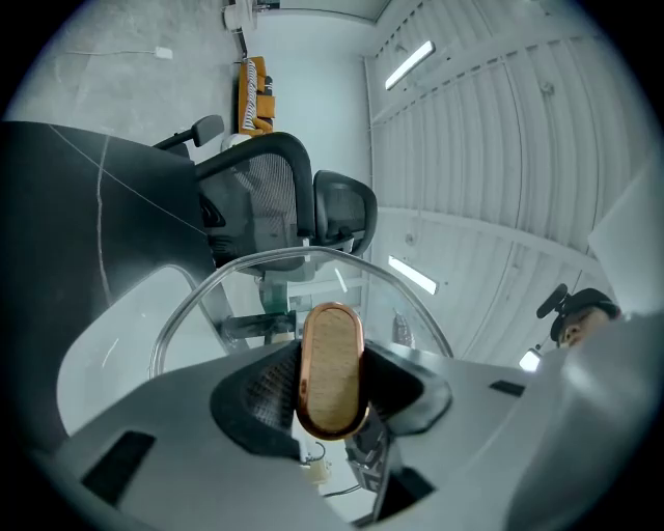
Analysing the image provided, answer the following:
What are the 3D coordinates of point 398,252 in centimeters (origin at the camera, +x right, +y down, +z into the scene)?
(132.4, -23.4, 290.5)

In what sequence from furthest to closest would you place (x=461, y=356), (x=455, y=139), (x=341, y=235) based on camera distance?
(x=461, y=356), (x=455, y=139), (x=341, y=235)

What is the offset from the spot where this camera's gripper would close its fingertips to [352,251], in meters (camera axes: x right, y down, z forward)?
(0.068, -0.100, 0.444)

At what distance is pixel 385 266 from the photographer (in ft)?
11.433

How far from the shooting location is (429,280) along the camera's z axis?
1889 mm

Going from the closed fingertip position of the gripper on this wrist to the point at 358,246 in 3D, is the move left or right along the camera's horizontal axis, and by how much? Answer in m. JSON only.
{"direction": "right", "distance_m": 0.085}

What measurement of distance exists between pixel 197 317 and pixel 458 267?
7.809 ft

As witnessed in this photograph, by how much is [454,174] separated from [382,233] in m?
1.990

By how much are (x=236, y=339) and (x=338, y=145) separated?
140.75 inches

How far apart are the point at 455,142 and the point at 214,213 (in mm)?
2483

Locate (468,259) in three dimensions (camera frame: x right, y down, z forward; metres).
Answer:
(1.652, -0.057, 1.530)

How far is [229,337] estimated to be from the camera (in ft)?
1.081

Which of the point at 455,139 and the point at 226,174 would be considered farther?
the point at 455,139

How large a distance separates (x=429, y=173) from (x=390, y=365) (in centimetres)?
267.4

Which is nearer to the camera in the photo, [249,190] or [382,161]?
[249,190]

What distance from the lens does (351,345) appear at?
3.83 inches

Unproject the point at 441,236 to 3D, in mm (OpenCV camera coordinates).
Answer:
(1526, -381, 1889)

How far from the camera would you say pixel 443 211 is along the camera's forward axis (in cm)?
179.0

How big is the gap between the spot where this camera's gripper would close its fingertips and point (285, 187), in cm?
30.9

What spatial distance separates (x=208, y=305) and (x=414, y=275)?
2424 mm

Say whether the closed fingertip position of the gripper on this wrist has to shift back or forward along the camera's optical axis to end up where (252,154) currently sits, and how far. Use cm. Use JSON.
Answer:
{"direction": "forward", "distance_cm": 14.1}

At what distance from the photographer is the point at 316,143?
8.646 ft

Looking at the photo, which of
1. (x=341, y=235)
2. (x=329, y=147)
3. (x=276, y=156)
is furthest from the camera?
(x=329, y=147)

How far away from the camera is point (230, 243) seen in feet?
1.595

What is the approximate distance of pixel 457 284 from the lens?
172.6 centimetres

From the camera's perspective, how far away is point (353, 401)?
78mm
